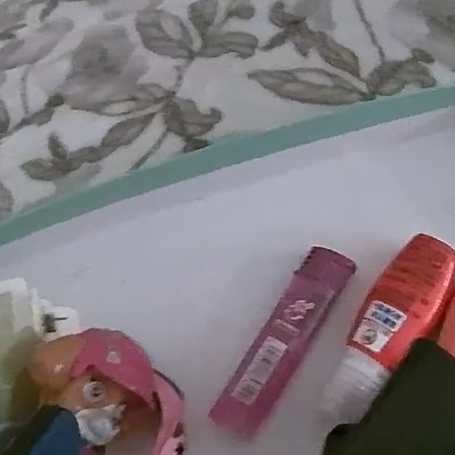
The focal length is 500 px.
To fit around the purple tube, the fingers should spread 0.7 inches.
The maximum extent of the purple tube is roughly 3.0 inches.
Measured from the camera, the farther of the floral bedspread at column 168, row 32 and the purple tube is the floral bedspread.
